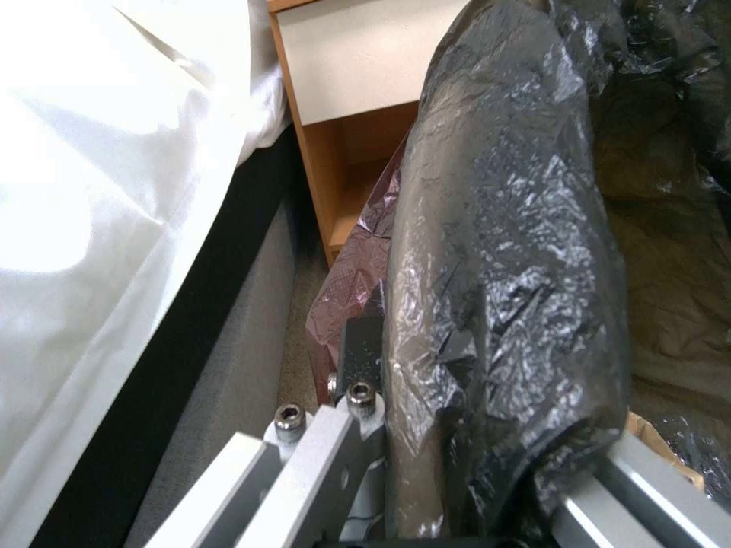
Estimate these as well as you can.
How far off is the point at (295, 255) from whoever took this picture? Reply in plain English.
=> Relative to the camera, the point at (295, 255) sits at a depth of 80.9 cm.
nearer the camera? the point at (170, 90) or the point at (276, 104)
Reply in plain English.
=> For the point at (170, 90) versus the point at (276, 104), closer to the camera is the point at (170, 90).
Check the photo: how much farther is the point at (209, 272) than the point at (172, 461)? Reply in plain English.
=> Taking the point at (172, 461) as the reference, the point at (209, 272) is farther away by 6.3 cm.
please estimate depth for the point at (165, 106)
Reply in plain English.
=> Looking through the camera, the point at (165, 106) is about 31.4 cm away.
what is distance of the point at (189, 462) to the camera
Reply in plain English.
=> In this image, the depth of the point at (189, 462) is roughly 40.8 cm.
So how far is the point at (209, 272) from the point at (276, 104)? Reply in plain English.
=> The distance from the point at (209, 272) to the point at (276, 104) is 24.5 cm.
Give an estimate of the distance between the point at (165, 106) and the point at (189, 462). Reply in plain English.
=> The distance separating the point at (165, 106) and the point at (189, 462) is roughly 28.1 cm.
